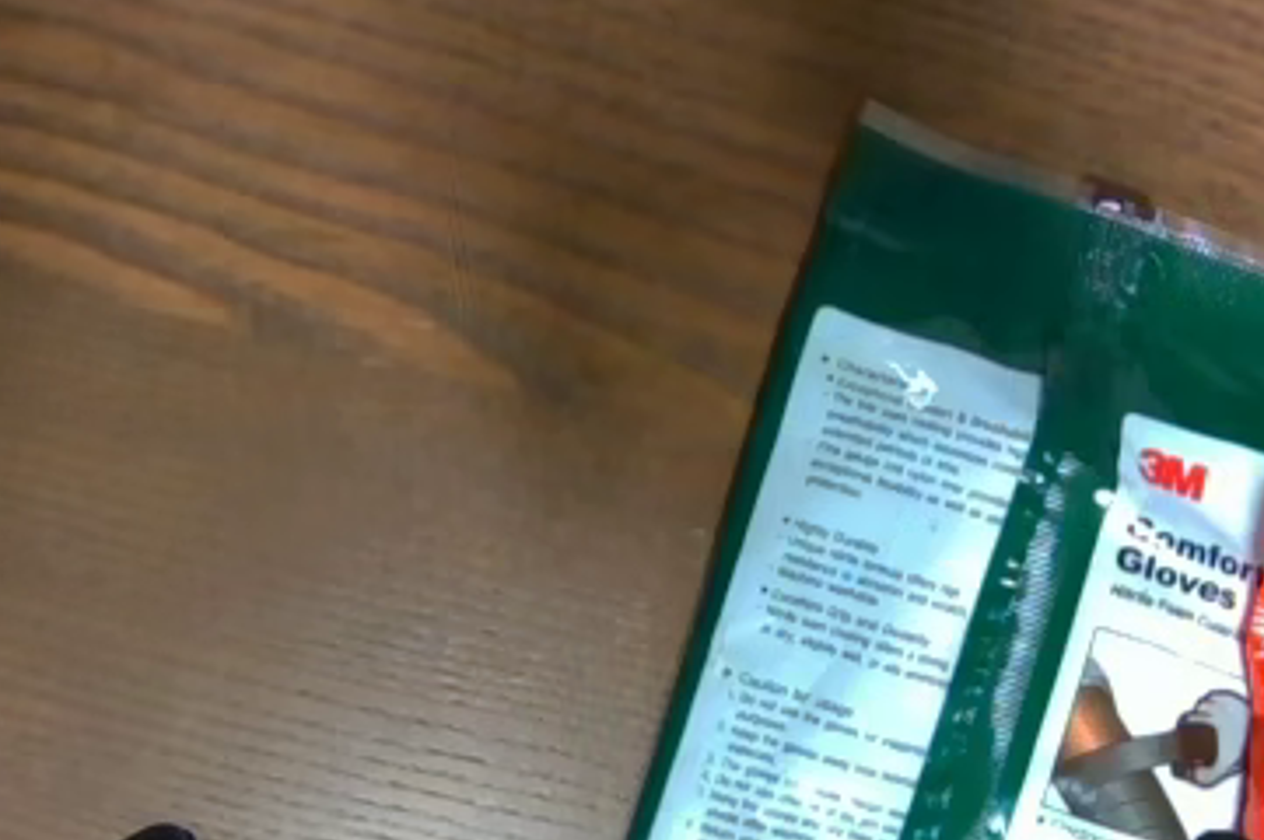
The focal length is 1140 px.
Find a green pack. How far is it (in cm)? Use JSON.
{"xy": [1073, 400], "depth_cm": 24.5}
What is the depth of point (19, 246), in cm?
24.3
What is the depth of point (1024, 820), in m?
0.23
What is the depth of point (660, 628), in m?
0.25
